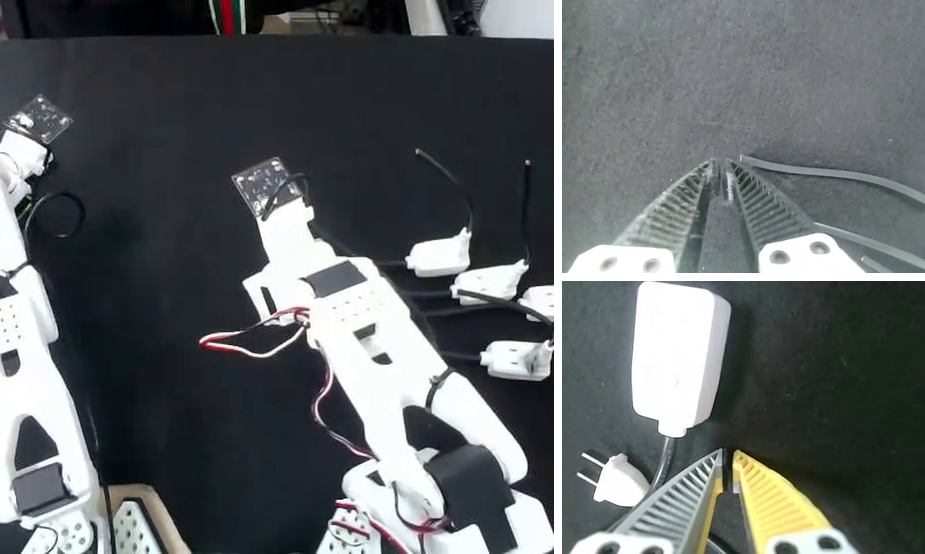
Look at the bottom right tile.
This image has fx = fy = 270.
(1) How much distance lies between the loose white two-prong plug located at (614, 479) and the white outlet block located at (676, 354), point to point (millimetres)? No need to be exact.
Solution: The estimated distance from the white outlet block located at (676, 354) to the loose white two-prong plug located at (614, 479) is 88 mm.
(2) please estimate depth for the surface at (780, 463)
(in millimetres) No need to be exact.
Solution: The image puts the surface at (780, 463) at a depth of 127 mm.
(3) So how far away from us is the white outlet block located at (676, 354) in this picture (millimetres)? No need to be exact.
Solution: The white outlet block located at (676, 354) is at a depth of 106 mm.
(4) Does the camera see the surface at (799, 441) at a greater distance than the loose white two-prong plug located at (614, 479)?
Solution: no
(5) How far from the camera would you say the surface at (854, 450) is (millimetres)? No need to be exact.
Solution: The camera depth at the surface at (854, 450) is 119 mm.
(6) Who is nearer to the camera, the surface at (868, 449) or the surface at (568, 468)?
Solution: The nearer to the camera, of the surface at (868, 449) and the surface at (568, 468), is the surface at (868, 449).
